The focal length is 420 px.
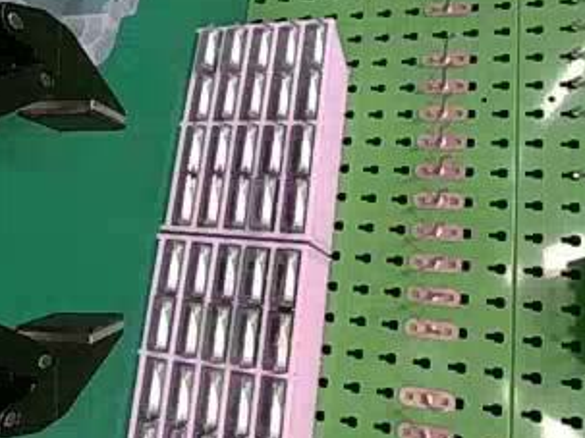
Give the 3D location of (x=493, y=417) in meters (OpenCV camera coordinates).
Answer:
(0.283, 0.280, 0.573)

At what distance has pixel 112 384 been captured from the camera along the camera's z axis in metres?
0.53

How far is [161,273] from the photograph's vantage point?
587mm

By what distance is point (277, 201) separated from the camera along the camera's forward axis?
0.57 metres

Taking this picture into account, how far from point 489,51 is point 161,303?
658 mm

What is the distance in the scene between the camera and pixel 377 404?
61.9 centimetres

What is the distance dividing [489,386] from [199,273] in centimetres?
44.1

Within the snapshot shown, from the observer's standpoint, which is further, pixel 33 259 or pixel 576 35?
pixel 576 35

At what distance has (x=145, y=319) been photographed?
57.8cm

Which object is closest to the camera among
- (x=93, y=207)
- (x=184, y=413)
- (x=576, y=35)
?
(x=93, y=207)

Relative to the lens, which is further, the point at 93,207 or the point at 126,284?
the point at 126,284

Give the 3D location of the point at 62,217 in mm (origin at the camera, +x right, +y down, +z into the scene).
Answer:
(-241, -2, 441)

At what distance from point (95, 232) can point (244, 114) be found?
0.26m

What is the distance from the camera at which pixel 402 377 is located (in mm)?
618

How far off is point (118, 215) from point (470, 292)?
0.51 metres

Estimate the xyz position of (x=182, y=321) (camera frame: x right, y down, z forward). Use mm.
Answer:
(-147, 137, 561)

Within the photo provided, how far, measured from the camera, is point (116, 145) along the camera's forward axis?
513mm

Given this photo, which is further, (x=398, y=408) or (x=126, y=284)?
(x=398, y=408)

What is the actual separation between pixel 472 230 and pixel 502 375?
0.707ft

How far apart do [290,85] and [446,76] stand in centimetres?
28.7

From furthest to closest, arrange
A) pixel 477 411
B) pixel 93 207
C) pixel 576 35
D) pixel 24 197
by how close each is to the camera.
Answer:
pixel 576 35 → pixel 477 411 → pixel 93 207 → pixel 24 197

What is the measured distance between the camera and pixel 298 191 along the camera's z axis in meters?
0.56

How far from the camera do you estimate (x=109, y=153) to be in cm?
50.2
